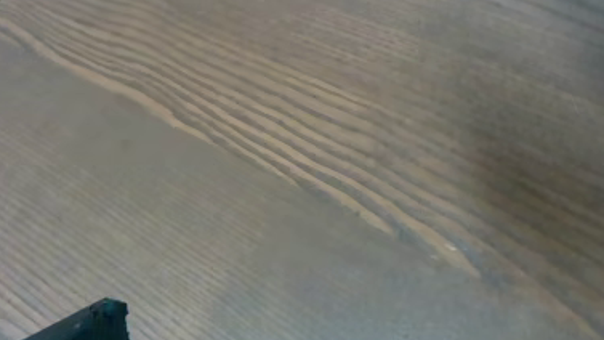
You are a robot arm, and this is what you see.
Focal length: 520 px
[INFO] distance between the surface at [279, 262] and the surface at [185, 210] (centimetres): 8
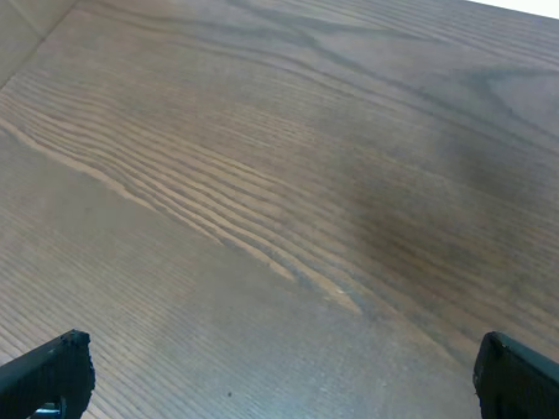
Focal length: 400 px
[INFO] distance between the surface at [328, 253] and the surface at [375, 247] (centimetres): 4
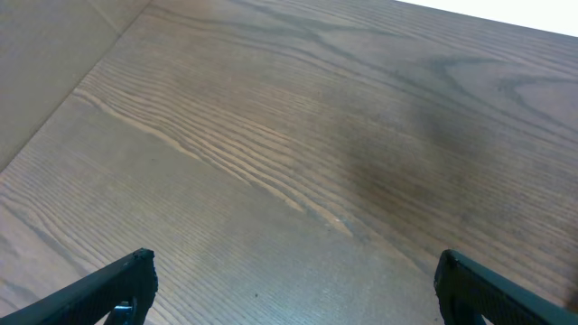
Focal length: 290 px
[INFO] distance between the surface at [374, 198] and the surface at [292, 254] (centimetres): 11
